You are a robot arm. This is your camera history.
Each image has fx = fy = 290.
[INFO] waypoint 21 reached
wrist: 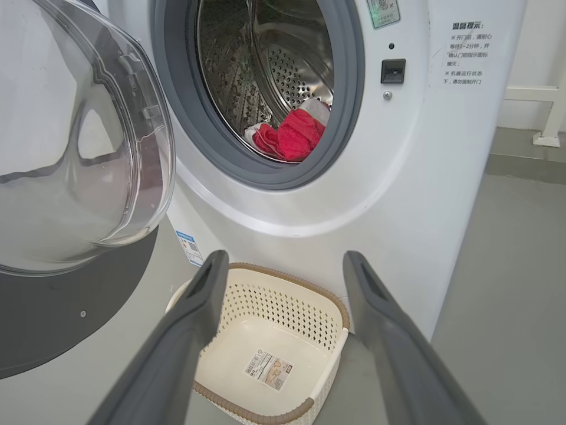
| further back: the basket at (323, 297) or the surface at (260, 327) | The surface at (260, 327). |
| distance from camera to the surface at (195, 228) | 63.4 cm. |
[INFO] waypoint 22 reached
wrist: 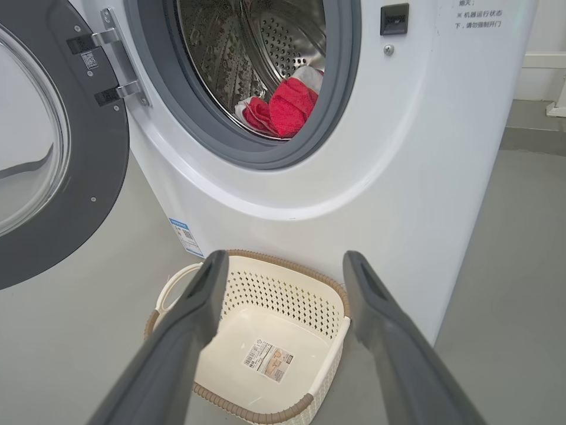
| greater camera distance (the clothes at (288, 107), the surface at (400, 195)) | The clothes at (288, 107). |
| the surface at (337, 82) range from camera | 28.3 cm. |
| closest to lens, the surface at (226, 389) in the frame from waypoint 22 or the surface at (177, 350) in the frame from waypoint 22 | The surface at (177, 350) in the frame from waypoint 22. |
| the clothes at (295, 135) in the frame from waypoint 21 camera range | 45.8 cm. |
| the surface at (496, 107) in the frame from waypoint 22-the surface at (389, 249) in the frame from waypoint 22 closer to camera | The surface at (496, 107) in the frame from waypoint 22. |
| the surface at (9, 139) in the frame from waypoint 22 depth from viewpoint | 37.7 cm. |
